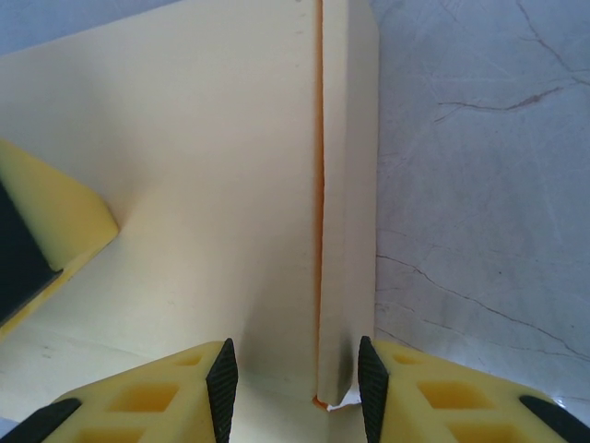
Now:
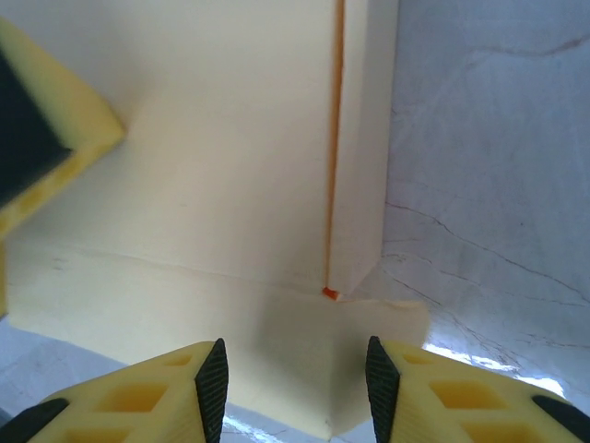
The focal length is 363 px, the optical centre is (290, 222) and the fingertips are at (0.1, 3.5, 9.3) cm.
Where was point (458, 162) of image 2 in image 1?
[434, 213]
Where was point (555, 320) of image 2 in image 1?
[541, 370]
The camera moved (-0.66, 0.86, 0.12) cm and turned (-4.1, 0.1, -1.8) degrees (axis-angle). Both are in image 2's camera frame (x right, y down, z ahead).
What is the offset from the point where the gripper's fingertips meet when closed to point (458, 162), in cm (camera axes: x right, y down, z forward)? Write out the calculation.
Same point in image 1: (434, 213)
Lens distortion: small
With the camera's turn undone = (434, 213) rotated by (4.1, -0.1, 1.8) degrees = (434, 191)
Shift in y = 191 - 162 = 29 px
Pixels from centre = 191 - 222 = -31 px
Depth = (focal length · move down - pixels from centre · move ahead) / shift = (363 · 0.86 - (-31) · 0.12) / 29 = (312.18 - (-3.72)) / 29 = 315.9 / 29 = 10.9 cm
Right of the camera = (x - centre x) · depth / focal length = (458 - 290) · 10.9 / 363 = 5.0 cm
Down from the camera = (y - centre y) · depth / focal length = (162 - 222) · 10.9 / 363 = -1.8 cm
From the fingertips = (right, down, depth) - fingertips = (5.0, -1.8, 10.9) - (0.1, 3.5, 9.3) = (4.9, -5.3, 1.6) cm
If I closed now, would that point be between the fingertips? no
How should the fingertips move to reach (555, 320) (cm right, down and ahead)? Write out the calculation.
Same point in image 1: (541, 370)
Lens distortion: small
With the camera's turn undone = (541, 370) rotated by (4.1, -0.1, 1.8) degrees = (529, 348)
Shift in y = 348 - 320 = 28 px
Pixels from centre = 348 - 222 = 126 px
Depth = (focal length · move down - pixels from centre · move ahead) / shift = (363 · 0.86 - 126 · 0.12) / 28 = (312.18 - 15.12) / 28 = 297.06 / 28 = 10.6 cm
Right of the camera = (x - centre x) · depth / focal length = (555 - 290) · 10.6 / 363 = 7.7 cm
Down from the camera = (y - centre y) · depth / focal length = (320 - 222) · 10.6 / 363 = 2.9 cm
From the fingertips = (right, down, depth) - fingertips = (7.7, 2.9, 10.6) - (0.1, 3.5, 9.3) = (7.6, -0.6, 1.3) cm
If I closed now, would that point be between the fingertips? no
